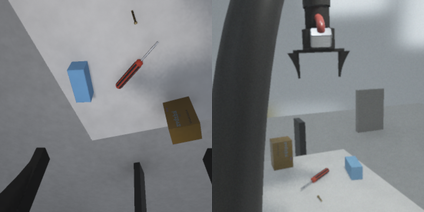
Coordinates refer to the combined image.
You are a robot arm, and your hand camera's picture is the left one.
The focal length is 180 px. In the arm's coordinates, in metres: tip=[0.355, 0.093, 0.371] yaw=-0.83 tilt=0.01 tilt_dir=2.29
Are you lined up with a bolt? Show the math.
Bolt: pixel (134, 18)
Where the gripper would land: (129, 18)
Gap right in the image ≈ 0.008 m
Gap up in the image ≈ 0.003 m
Image right, in the arm's axes = (cos(yaw), sin(yaw)) = (cos(-0.83), sin(-0.83)) = (0.675, -0.738)
Image up, in the arm's axes = (-sin(yaw), cos(yaw)) = (0.738, 0.675)
Move = gap right · image right + gap up · image up = 0.008 · (0.675, -0.738) + 0.003 · (0.738, 0.675) = (0.008, -0.004) m
Goal = tip + move = (0.355, 0.093) + (0.008, -0.004) = (0.363, 0.089) m
Length of the move = √(0.008² + (-0.004)²) = 0.009 m
Lined up (within 0.02 m)? 0.009 < 0.02, so yes
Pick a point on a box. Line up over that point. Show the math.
Box: pixel (182, 121)
Where the gripper would land: (129, 18)
Gap right in the image ≈ 0.110 m
Gap up in the image ≈ -0.172 m
Image right, in the arm's axes = (cos(yaw), sin(yaw)) = (cos(-0.83), sin(-0.83)) = (0.675, -0.738)
Image up, in the arm's axes = (-sin(yaw), cos(yaw)) = (0.738, 0.675)
Move = gap right · image right + gap up · image up = 0.110 · (0.675, -0.738) + (-0.172) · (0.738, 0.675) = (-0.053, -0.197) m
Goal = tip + move = (0.355, 0.093) + (-0.053, -0.197) = (0.302, -0.104) m
Length of the move = √((-0.053)² + (-0.197)²) = 0.204 m
Lined up already (within 0.02 m)? 0.204 ≥ 0.02, so no
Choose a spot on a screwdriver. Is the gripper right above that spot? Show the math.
Screwdriver: pixel (132, 69)
Where the gripper would land: (129, 18)
Gap right in the image ≈ 0.008 m
Gap up in the image ≈ -0.090 m
Image right, in the arm's axes = (cos(yaw), sin(yaw)) = (cos(-0.83), sin(-0.83)) = (0.675, -0.738)
Image up, in the arm's axes = (-sin(yaw), cos(yaw)) = (0.738, 0.675)
Move = gap right · image right + gap up · image up = 0.008 · (0.675, -0.738) + (-0.090) · (0.738, 0.675) = (-0.061, -0.067) m
Goal = tip + move = (0.355, 0.093) + (-0.061, -0.067) = (0.294, 0.026) m
Length of the move = √((-0.061)² + (-0.067)²) = 0.091 m
Lined up (within 0.02 m)? 0.091 ≥ 0.02, so no
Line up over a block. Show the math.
Block: pixel (80, 81)
Where the gripper would land: (129, 18)
Gap right in the image ≈ -0.092 m
Gap up in the image ≈ -0.105 m
Image right, in the arm's axes = (cos(yaw), sin(yaw)) = (cos(-0.83), sin(-0.83)) = (0.675, -0.738)
Image up, in the arm's axes = (-sin(yaw), cos(yaw)) = (0.738, 0.675)
Move = gap right · image right + gap up · image up = -0.092 · (0.675, -0.738) + (-0.105) · (0.738, 0.675) = (-0.140, -0.003) m
Goal = tip + move = (0.355, 0.093) + (-0.140, -0.003) = (0.215, 0.090) m
Length of the move = √((-0.140)² + (-0.003)²) = 0.140 m
Lined up already (within 0.02 m)? 0.140 ≥ 0.02, so no
